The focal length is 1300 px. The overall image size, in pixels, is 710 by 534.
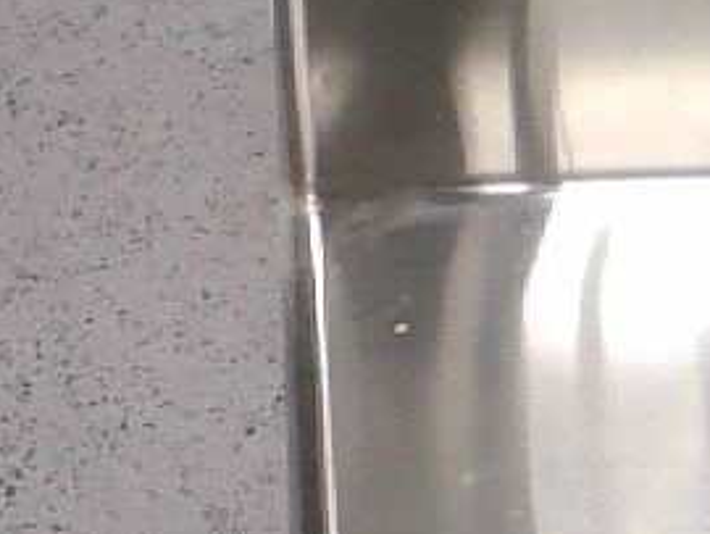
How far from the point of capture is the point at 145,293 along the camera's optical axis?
312 millimetres

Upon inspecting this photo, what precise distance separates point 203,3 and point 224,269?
92mm

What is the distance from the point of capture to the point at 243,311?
1.021ft

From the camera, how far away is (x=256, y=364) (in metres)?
0.30

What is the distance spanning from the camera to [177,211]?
1.072 feet

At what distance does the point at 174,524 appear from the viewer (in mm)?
280

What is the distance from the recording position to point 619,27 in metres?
0.49

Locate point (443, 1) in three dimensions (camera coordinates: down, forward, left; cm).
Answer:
(-9.9, 48.5, -3.3)

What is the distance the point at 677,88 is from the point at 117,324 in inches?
8.98

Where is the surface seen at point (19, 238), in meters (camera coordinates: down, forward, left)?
(-0.007, 0.319, 0.083)

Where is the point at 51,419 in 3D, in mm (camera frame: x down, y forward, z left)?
(35, 292, 69)

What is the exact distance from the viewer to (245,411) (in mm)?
297

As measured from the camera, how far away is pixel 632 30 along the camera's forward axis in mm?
486

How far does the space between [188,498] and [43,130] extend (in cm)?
11.3

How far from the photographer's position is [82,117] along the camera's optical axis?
342 millimetres

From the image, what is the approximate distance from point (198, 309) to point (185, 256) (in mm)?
16

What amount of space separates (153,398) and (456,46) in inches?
9.67
